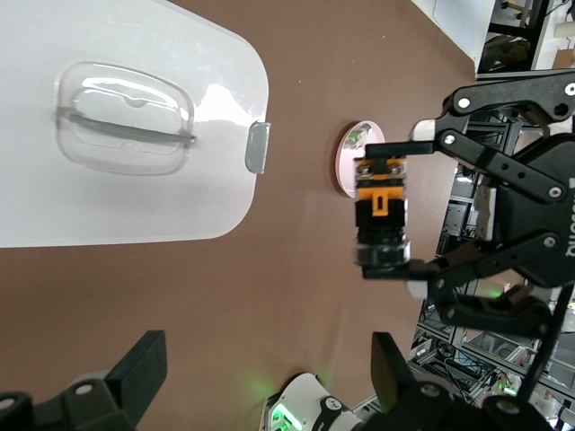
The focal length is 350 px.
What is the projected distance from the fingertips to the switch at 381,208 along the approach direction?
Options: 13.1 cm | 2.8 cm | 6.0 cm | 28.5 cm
6.0 cm
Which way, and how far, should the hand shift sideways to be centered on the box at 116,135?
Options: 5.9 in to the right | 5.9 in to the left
5.9 in to the left
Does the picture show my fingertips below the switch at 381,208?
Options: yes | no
yes
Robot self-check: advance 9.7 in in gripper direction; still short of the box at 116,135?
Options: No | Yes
No
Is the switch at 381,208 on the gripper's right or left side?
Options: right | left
right
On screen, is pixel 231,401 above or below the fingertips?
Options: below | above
below
